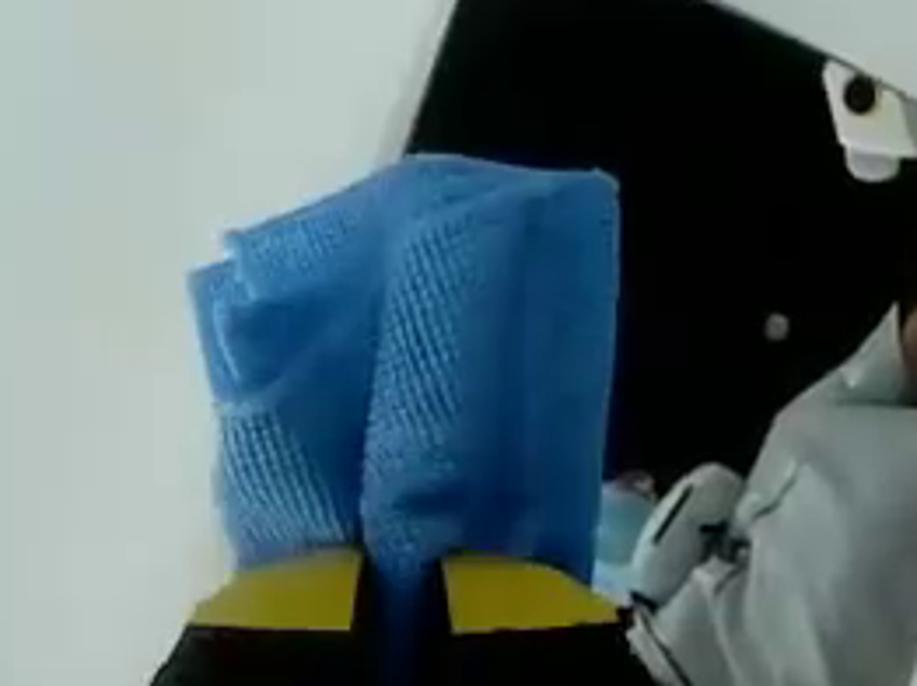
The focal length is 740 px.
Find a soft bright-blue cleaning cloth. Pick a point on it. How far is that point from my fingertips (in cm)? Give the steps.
Where the fingertips would meet: pixel (367, 536), depth ≈ 12.4 cm
Soft bright-blue cleaning cloth: pixel (407, 334), depth ≈ 11.5 cm
Ahead = object depth − fingertip depth = 11.5 − 12.4 = -0.9 cm
Right of the fingertips ≈ 0.7 cm
Down from the fingertips ≈ -3.7 cm
Distance = √(ahead² + right² + down²) = √((-0.9)² + 0.7² + (-3.7)²) = 3.9 cm
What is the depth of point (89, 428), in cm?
14.1
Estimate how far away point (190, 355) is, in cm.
14.5
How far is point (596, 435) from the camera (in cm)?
12.5
